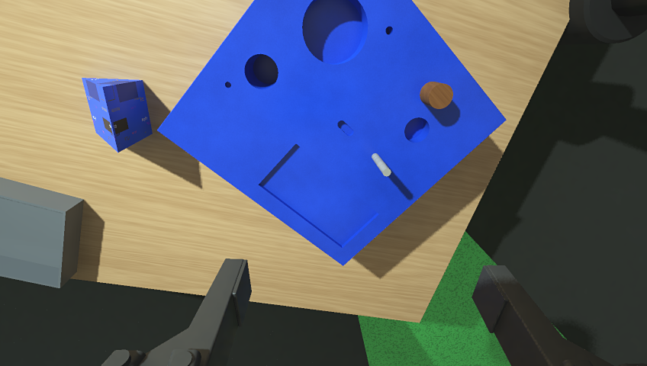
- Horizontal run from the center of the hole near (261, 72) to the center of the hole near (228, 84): 28 millimetres
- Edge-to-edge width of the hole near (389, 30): 6 millimetres
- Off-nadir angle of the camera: 24°
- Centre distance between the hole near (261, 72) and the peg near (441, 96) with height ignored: 139 millimetres
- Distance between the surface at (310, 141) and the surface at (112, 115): 165 millimetres
